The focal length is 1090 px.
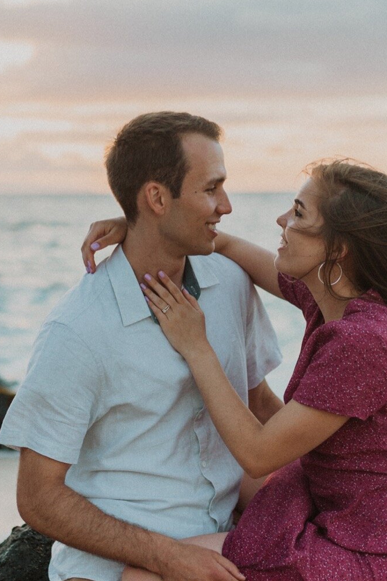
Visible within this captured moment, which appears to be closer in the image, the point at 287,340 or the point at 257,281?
the point at 257,281

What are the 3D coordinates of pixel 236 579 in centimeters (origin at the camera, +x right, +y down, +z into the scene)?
(13, 87, 333)

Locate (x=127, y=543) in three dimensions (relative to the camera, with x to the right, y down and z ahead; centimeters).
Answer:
(-21, 79, 346)

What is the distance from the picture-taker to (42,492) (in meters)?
3.49

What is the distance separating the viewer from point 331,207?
3.54 metres

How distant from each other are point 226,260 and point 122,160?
59cm

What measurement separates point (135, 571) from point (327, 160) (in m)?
1.50

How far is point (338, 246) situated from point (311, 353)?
0.36 m

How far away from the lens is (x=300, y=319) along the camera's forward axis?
21.0 metres

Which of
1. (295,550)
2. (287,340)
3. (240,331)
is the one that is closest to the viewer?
(295,550)

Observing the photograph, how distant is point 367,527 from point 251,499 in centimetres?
59

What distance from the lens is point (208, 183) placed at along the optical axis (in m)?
3.72

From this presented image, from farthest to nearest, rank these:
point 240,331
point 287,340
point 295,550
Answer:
point 287,340, point 240,331, point 295,550

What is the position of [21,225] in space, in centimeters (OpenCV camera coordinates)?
(-1095, -417, 6874)

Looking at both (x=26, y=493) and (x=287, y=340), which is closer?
(x=26, y=493)

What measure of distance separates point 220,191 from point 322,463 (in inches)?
39.2

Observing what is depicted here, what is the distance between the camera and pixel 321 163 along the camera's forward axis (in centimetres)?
369

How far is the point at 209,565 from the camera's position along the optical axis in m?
3.36

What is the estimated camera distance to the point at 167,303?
11.9 ft

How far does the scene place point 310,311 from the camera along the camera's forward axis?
3.91 metres

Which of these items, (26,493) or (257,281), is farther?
(257,281)

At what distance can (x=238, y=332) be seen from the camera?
399 centimetres

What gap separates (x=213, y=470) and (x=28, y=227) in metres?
62.0
